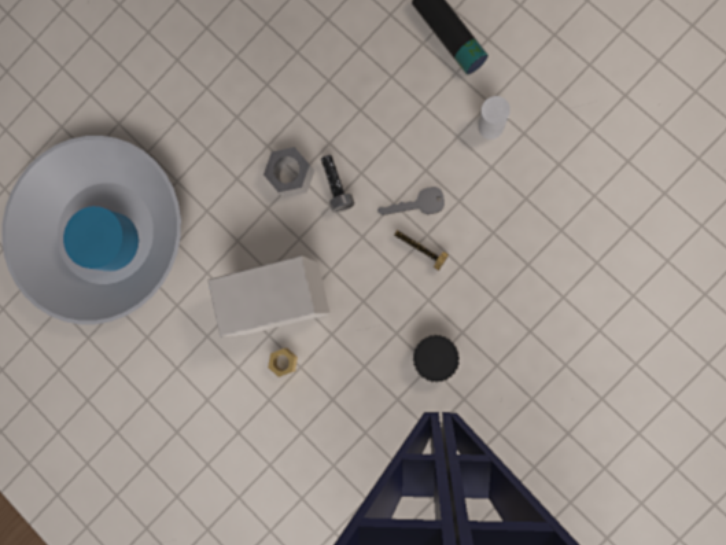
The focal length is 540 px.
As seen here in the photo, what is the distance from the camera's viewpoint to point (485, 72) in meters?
0.417

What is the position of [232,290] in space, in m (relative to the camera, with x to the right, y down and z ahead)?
(-0.090, 0.012, 0.375)

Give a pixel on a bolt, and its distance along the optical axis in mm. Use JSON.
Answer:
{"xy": [423, 250], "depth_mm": 404}

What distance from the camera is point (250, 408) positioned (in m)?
0.421

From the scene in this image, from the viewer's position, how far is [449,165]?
41.5cm

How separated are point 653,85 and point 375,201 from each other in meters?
0.225

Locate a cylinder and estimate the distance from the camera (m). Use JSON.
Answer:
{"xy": [493, 117], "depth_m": 0.380}

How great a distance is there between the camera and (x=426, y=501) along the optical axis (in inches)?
15.61

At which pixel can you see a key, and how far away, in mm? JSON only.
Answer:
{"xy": [422, 203], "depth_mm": 412}

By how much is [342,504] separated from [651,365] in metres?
0.251

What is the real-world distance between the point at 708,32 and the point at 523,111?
146 mm

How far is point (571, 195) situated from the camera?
1.314 ft

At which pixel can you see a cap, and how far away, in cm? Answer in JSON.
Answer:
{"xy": [435, 358], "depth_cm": 38.6}

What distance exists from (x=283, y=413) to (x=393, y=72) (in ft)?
0.918

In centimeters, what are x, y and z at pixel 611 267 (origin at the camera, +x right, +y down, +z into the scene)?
(18.4, -0.4, 39.2)

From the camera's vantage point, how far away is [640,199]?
1.290 feet

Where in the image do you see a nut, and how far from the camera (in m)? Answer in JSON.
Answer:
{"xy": [275, 365], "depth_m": 0.414}

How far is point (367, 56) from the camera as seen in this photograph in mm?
431

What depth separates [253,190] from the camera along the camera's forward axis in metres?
0.435

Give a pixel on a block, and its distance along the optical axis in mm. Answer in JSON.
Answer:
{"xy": [268, 297], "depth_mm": 371}
